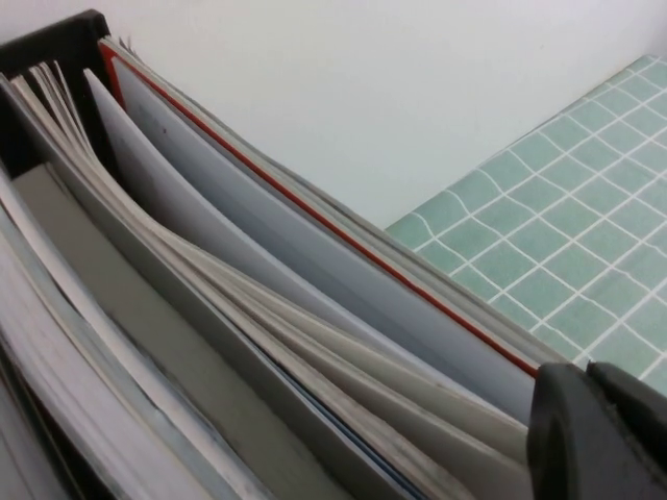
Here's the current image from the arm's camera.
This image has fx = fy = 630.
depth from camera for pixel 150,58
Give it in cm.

Approx. 32.1 cm.

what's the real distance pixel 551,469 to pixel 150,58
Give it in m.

Approx. 0.287 m.

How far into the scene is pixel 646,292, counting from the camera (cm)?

Approx. 55.8 cm.

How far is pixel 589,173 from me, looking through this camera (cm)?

Approx. 66.9 cm.

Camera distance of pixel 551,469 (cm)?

Approx. 10.1 cm.

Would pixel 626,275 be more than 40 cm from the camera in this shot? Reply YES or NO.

YES.

